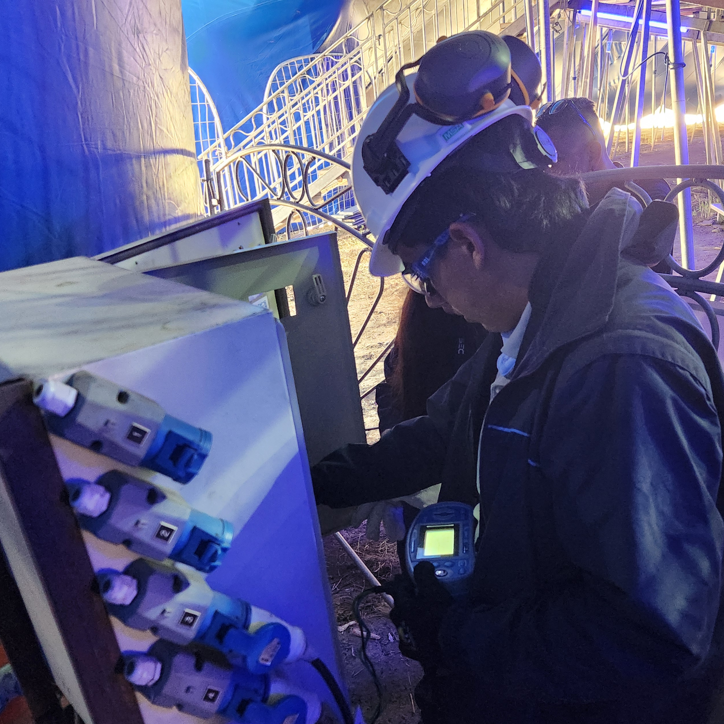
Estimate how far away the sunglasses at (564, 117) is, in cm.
171.0
